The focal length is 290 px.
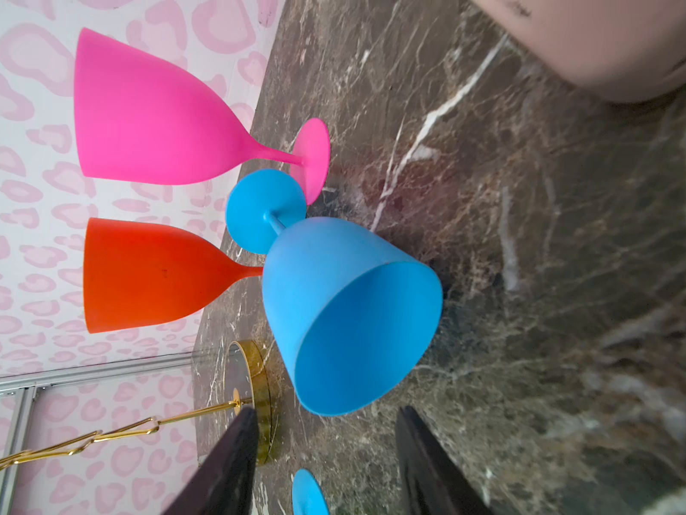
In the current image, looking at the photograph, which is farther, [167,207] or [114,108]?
[167,207]

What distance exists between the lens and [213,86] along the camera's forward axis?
0.401 metres

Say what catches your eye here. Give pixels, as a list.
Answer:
- blue wine glass (343, 312)

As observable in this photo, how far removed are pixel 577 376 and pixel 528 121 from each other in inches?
3.70

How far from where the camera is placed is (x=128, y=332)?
0.735 meters

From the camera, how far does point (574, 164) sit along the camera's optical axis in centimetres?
11.2

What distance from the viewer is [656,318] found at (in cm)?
9.5

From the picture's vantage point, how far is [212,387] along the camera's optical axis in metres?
0.618

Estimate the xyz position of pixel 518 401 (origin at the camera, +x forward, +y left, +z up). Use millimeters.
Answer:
(125, -73, -56)

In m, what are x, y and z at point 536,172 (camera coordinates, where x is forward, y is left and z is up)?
(0.122, -0.077, 0.032)

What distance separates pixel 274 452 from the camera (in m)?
0.330

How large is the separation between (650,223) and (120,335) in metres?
0.960

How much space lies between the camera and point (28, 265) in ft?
1.614

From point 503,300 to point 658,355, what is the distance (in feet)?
0.151

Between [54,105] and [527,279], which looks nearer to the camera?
[527,279]

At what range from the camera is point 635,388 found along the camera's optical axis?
98 mm

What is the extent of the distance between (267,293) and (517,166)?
4.98 inches

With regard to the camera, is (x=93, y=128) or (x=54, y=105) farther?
(x=54, y=105)
